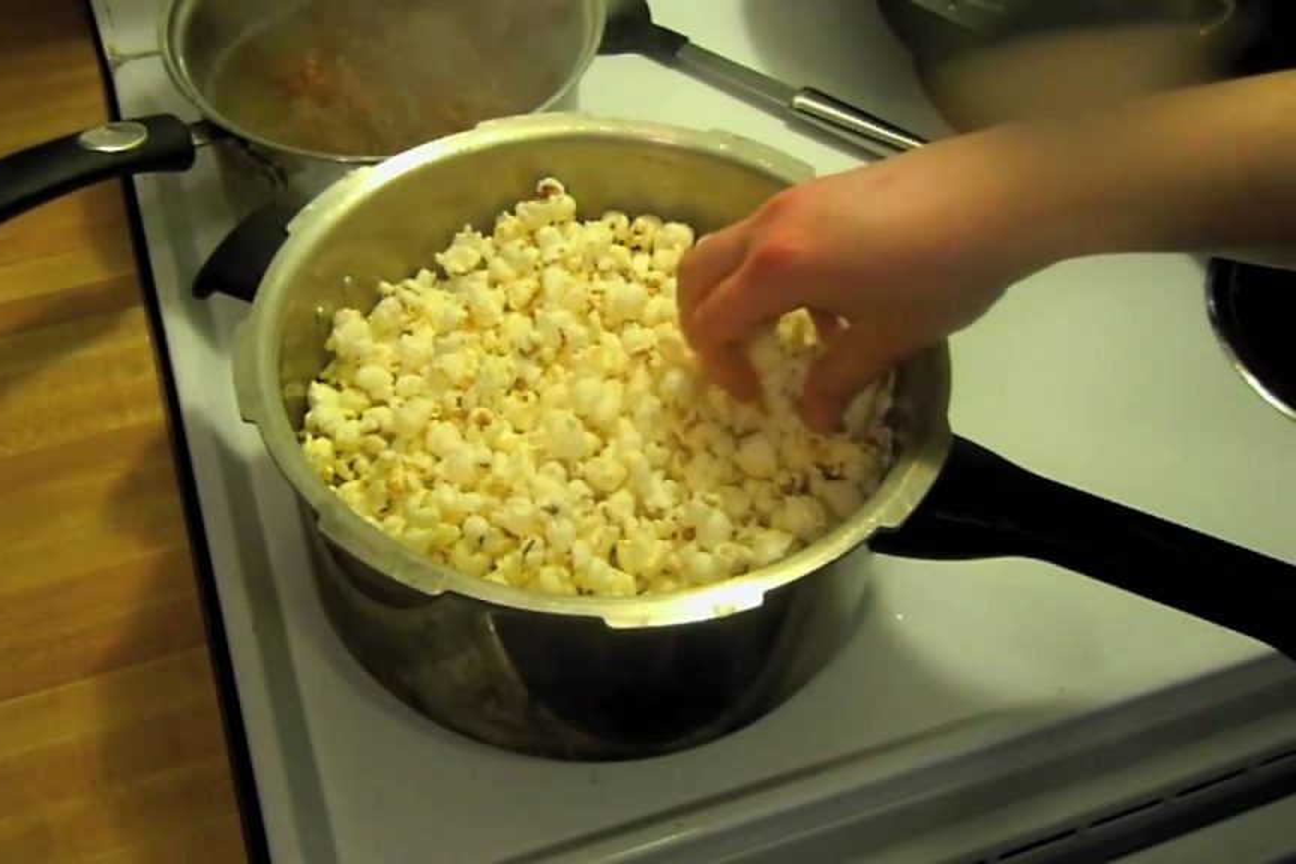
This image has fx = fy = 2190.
Any idea how wide the pot rim at pixel column 455, row 581 is?
a. 5 in
b. 9 in
Answer: b
Any idea how wide the silver metal pot body at pixel column 524, row 630 is?
a. 4 in
b. 9 in
Answer: b
Give me the direct distance from the pot rim at pixel column 455, row 581 to the metal pan handle at pixel column 0, row 200.
a. 2 in
b. 5 in
c. 10 in
Answer: c
